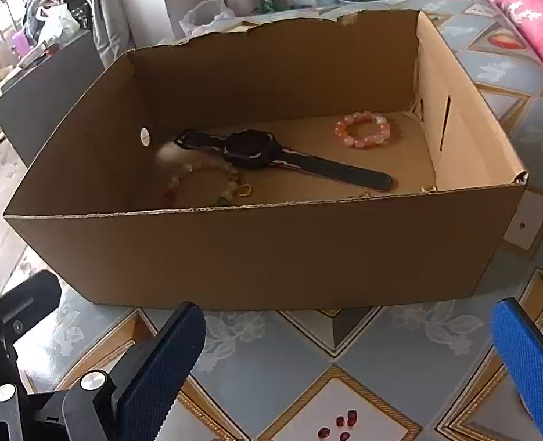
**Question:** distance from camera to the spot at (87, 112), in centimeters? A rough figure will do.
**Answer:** 28 centimeters

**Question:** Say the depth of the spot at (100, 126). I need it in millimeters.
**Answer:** 297 millimeters

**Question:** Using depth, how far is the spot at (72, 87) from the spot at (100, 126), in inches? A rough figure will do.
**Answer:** 52 inches

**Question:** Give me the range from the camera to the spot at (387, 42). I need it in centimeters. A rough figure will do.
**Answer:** 28 centimeters

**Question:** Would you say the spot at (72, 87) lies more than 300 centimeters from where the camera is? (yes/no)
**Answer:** No

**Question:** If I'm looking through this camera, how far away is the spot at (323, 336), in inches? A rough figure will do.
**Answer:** 8 inches

